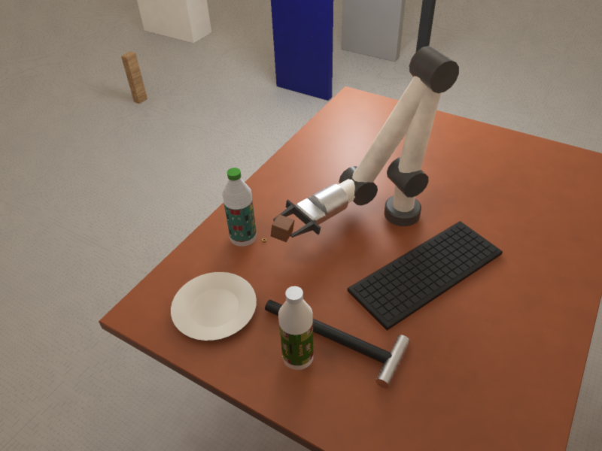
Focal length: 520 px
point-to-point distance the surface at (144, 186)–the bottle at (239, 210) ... 59.4 inches
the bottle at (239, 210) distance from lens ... 46.2 inches
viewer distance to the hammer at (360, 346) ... 39.9 inches
